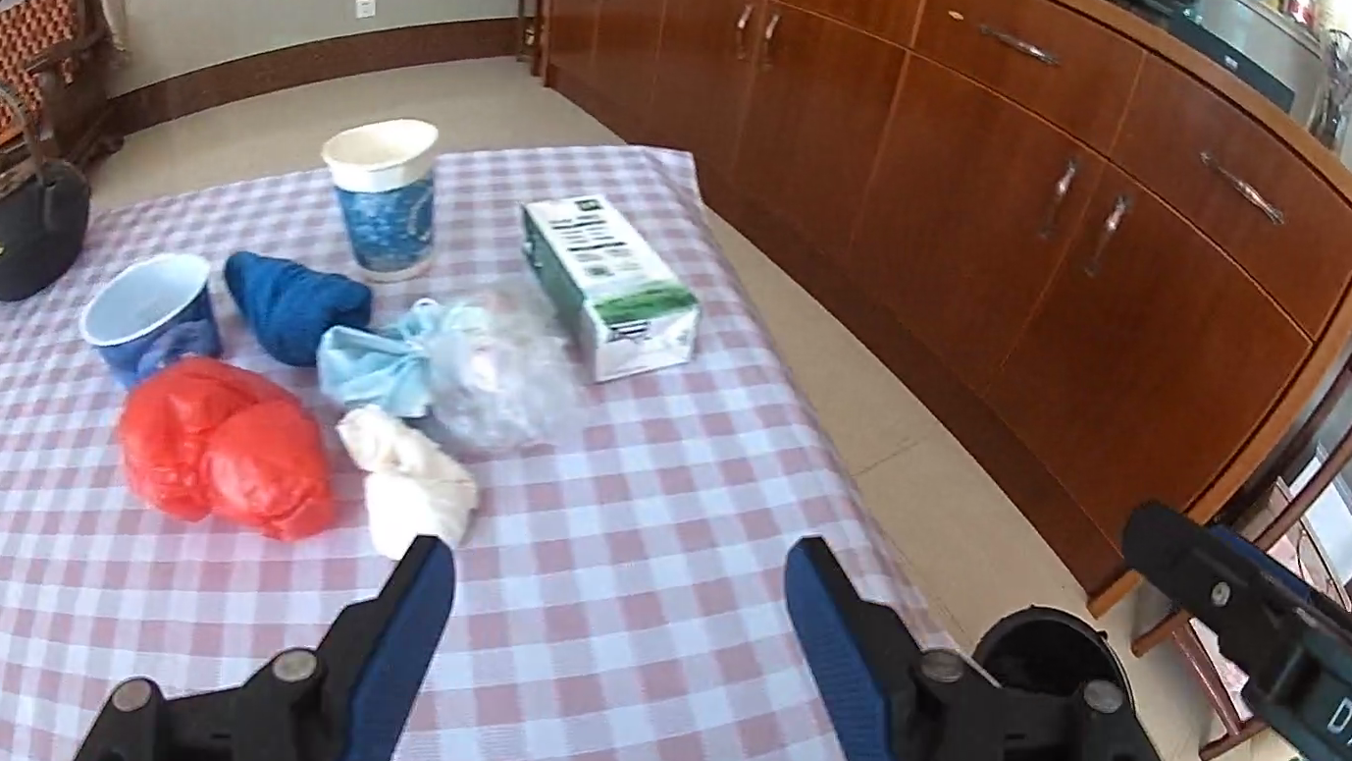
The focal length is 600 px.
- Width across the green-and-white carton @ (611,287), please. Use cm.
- roughly 6.1 centimeters
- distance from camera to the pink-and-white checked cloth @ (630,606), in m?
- roughly 0.215 meters
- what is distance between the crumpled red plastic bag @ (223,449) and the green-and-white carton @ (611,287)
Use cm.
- roughly 19.1 centimeters
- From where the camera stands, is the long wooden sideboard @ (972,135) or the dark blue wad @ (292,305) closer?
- the dark blue wad
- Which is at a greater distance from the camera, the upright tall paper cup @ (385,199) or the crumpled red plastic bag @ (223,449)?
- the upright tall paper cup
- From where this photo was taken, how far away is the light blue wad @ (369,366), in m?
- roughly 0.250 meters
